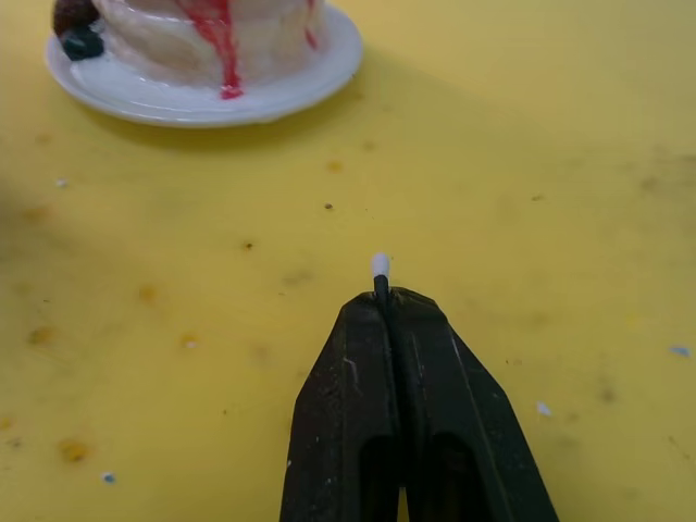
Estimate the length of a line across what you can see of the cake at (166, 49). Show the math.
True size ≈ 9.2 cm
Edge pixels: (64, 49), (321, 49)
Apparent size = 321 − 64 = 257 px
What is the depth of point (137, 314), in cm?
11.1
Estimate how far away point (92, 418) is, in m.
0.095
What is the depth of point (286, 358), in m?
0.107
